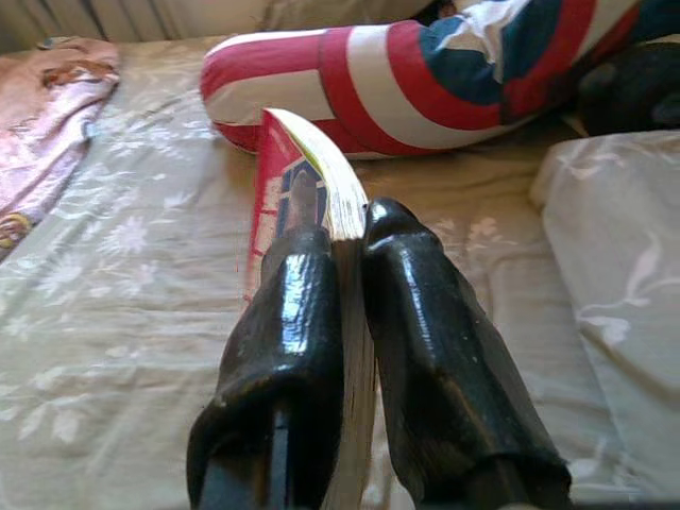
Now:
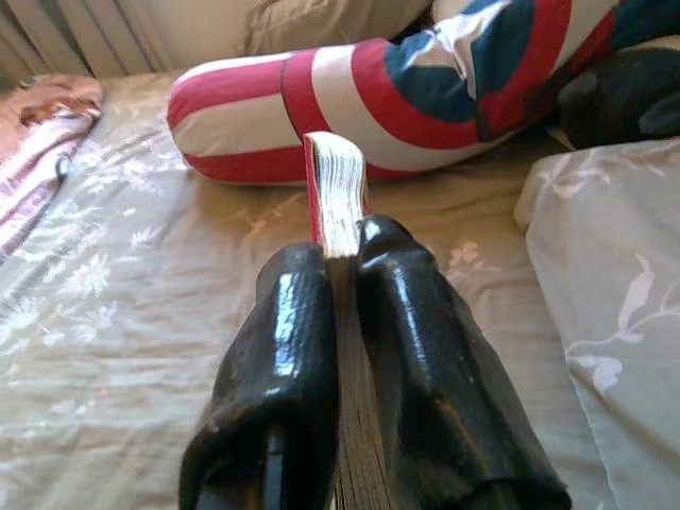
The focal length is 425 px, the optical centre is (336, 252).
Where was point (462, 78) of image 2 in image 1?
[490, 62]
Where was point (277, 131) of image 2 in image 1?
[312, 105]
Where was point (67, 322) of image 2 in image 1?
[111, 277]
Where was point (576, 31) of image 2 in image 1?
[599, 23]
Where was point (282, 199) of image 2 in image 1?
hidden
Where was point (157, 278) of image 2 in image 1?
[193, 240]
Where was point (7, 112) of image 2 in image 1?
[27, 73]
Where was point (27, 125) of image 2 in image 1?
[49, 88]
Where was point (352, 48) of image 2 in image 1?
[386, 27]
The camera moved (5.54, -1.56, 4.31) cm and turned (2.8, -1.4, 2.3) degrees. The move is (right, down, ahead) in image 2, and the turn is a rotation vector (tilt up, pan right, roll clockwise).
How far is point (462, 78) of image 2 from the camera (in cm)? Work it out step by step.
Same point in image 1: (490, 62)
Lens distortion: small
With the camera's turn undone = (490, 62) rotated by (-2.8, 1.4, -2.3) degrees = (491, 79)
Parallax in x = 491 − 462 = 29 px
Pixels from centre = 491 − 336 = 155 px
Depth = (focal length × move right − pixels from centre × move ahead) / parallax = (425 × 5.54 − 155 × 4.31) / 29 = (2354.5 − 668.05) / 29 = 1686.45 / 29 = 58.2 cm
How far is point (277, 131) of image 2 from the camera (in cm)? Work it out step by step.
Same point in image 1: (312, 105)
Lens distortion: small
With the camera's turn undone = (312, 105) rotated by (-2.8, 1.4, -2.3) degrees = (317, 129)
Parallax in x = 317 − 277 = 40 px
Pixels from centre = 317 − 336 = -19 px
Depth = (focal length × move right − pixels from centre × move ahead) / parallax = (425 × 5.54 − (-19) × 4.31) / 40 = (2354.5 − (-81.89)) / 40 = 2436.39 / 40 = 60.9 cm
